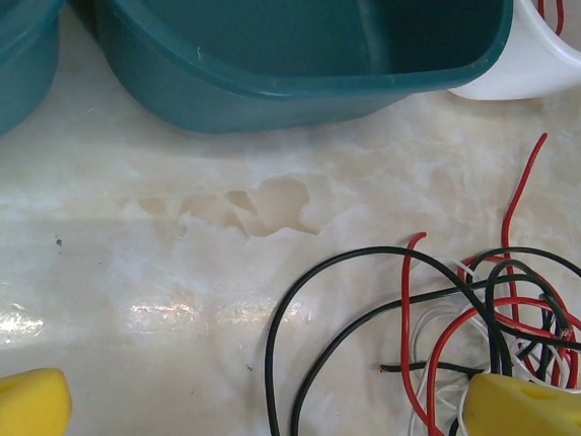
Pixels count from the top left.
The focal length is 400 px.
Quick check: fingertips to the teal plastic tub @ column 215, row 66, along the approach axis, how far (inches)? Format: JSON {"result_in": 1.6}
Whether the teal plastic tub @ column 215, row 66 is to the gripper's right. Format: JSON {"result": false}
